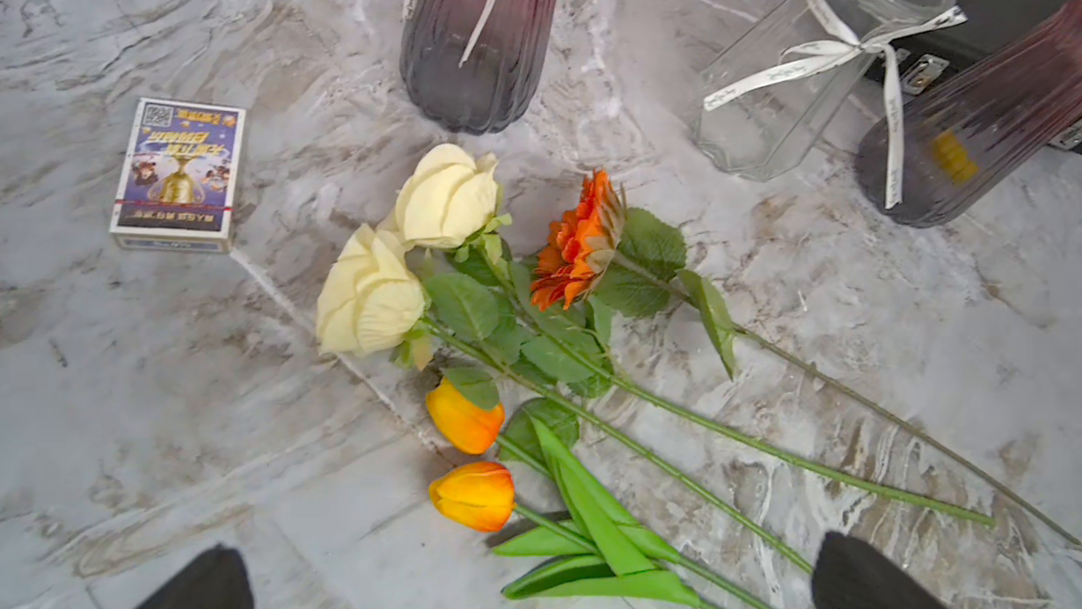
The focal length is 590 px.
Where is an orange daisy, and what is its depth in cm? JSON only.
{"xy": [575, 257], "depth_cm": 35.6}
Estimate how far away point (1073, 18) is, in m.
0.40
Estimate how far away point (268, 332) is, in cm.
34.3
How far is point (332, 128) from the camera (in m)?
0.41
